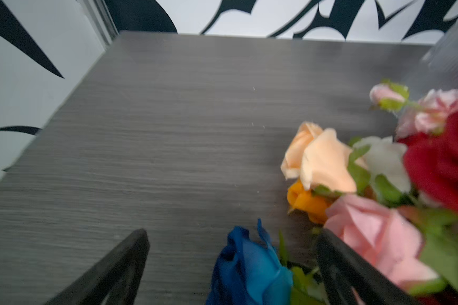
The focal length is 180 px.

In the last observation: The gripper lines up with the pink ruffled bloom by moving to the right.
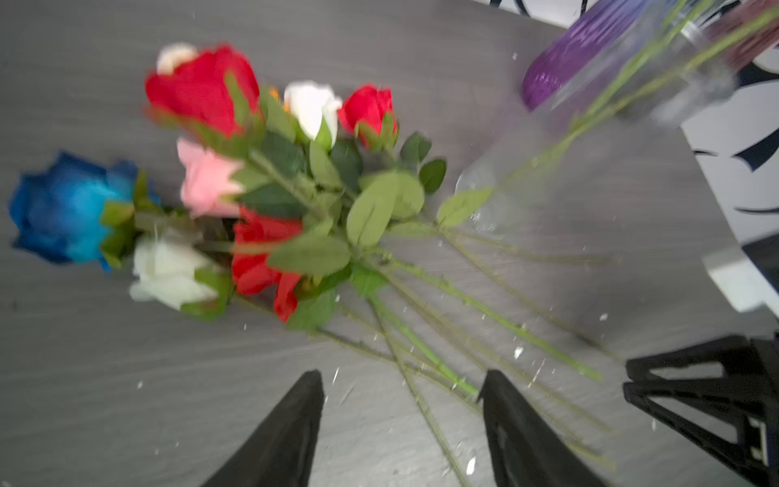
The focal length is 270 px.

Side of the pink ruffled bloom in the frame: left.
